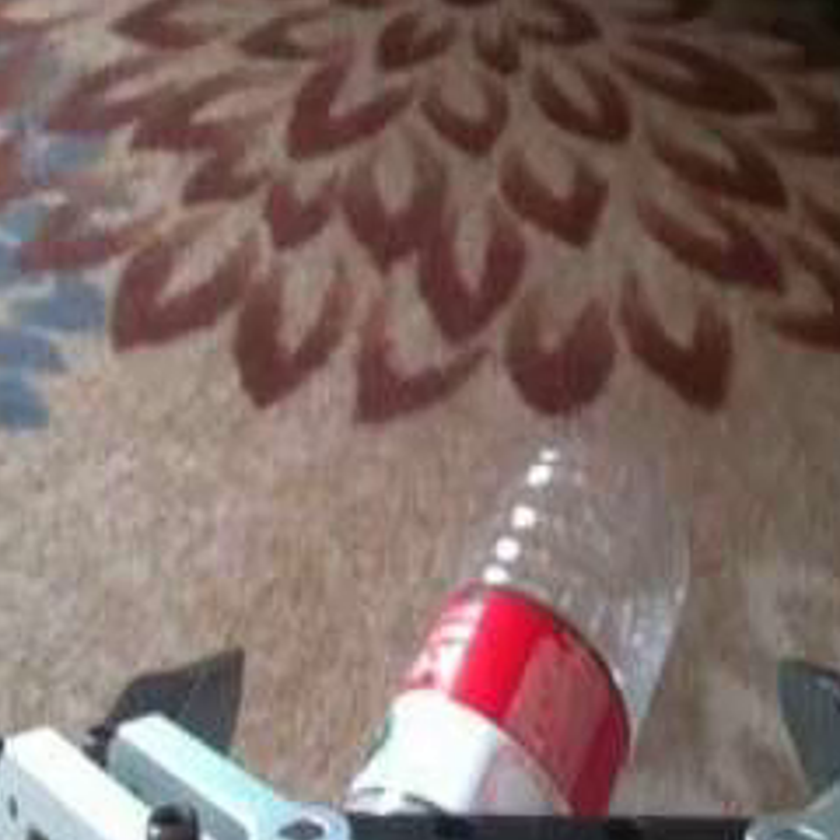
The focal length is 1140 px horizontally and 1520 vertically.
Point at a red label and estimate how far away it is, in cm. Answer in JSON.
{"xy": [498, 649], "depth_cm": 30.8}
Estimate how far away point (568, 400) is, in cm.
45.8
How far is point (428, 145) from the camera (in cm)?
56.1
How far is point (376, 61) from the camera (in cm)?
60.5
